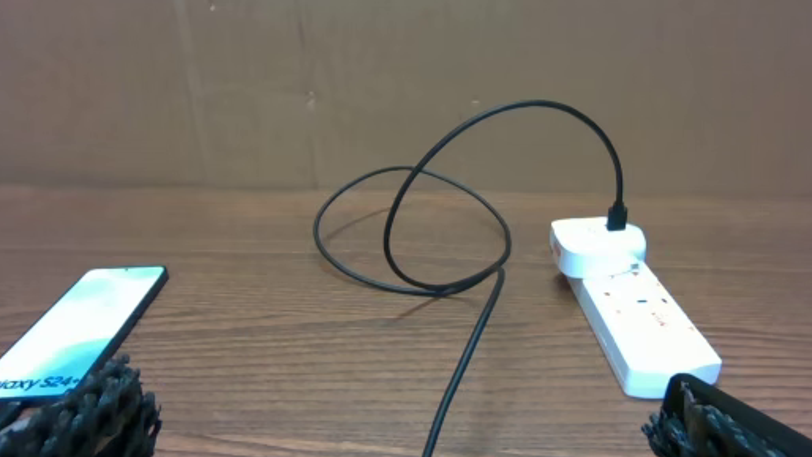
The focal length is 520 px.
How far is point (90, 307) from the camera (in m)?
0.42
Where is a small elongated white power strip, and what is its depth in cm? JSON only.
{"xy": [656, 347], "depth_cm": 33.5}
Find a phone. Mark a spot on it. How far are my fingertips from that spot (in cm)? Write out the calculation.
Where the fingertips would meet: pixel (412, 398), depth ≈ 9.5 cm
Phone: pixel (79, 331), depth ≈ 38.9 cm
Ahead = object depth - fingertip depth = 38.9 - 9.5 = 29.4 cm
Right of the fingertips ≈ -25.6 cm
Down from the fingertips ≈ 5.8 cm
Distance = √(ahead² + right² + down²) = √(29.4² + (-25.6)² + 5.8²) = 39.4 cm
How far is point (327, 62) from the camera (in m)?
0.58
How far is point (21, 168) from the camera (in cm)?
68.8
